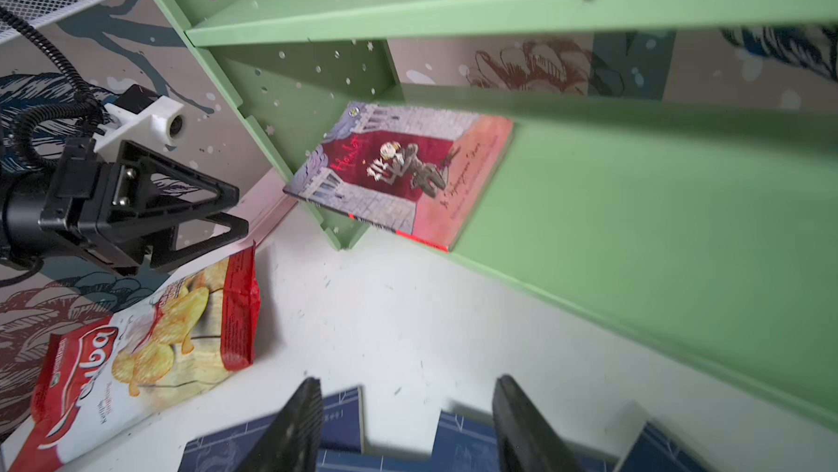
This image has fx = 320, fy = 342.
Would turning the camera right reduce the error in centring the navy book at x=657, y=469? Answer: yes
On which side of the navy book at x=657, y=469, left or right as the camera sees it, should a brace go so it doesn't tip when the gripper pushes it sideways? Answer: right
